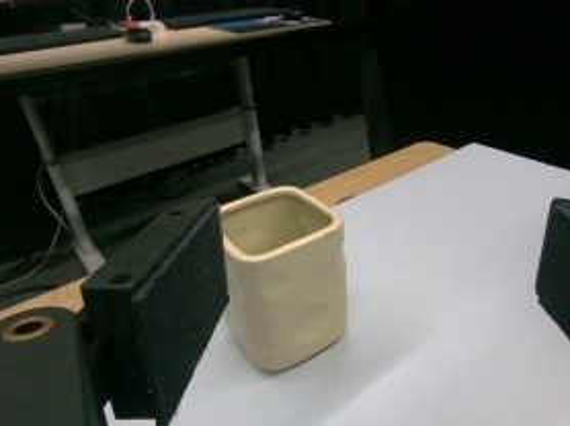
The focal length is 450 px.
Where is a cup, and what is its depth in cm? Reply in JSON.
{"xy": [283, 314], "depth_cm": 29.8}
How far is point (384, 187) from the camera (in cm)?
59.2
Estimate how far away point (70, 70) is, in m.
0.936
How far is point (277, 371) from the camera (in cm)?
33.5
